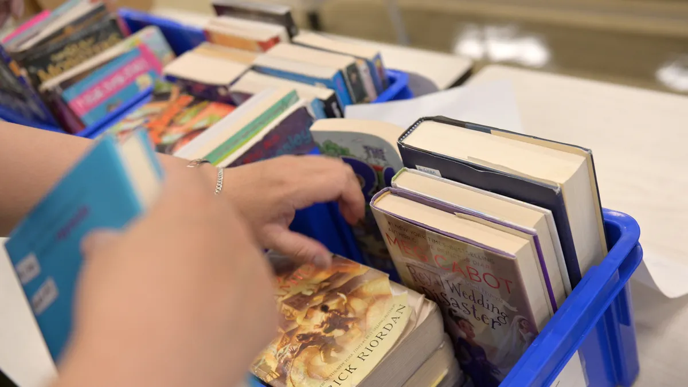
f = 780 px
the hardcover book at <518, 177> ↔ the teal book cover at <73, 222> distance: 13.2 in
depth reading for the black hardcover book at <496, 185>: 25.5 in
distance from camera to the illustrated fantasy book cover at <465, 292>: 26.4 in
